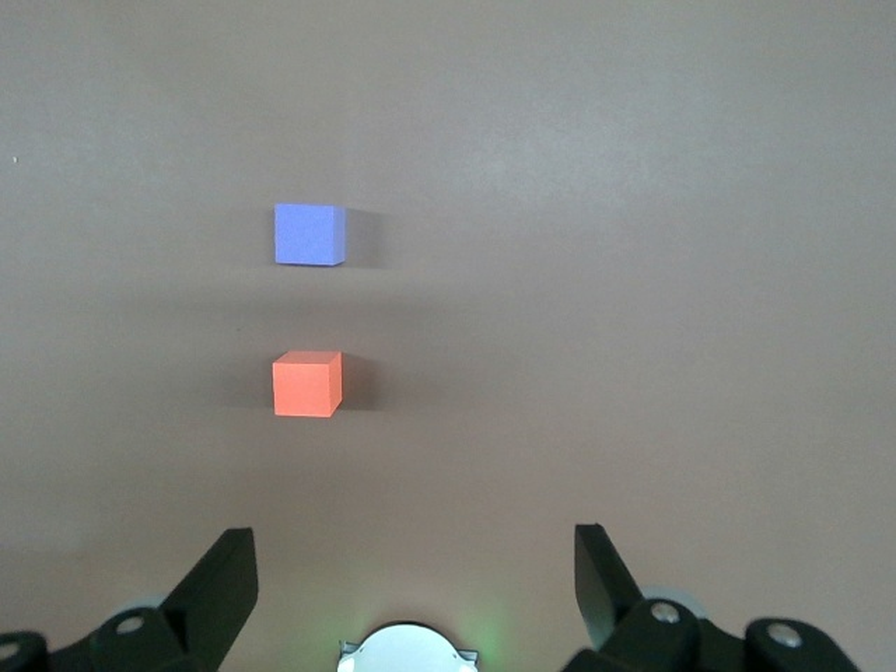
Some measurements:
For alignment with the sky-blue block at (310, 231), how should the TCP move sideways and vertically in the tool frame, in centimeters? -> left: 13.0 / up: 12.2
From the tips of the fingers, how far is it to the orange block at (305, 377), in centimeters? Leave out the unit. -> 44.8
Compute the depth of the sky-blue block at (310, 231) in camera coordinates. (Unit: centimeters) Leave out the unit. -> 55.3
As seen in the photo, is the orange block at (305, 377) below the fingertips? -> no
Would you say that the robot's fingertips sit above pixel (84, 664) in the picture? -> yes
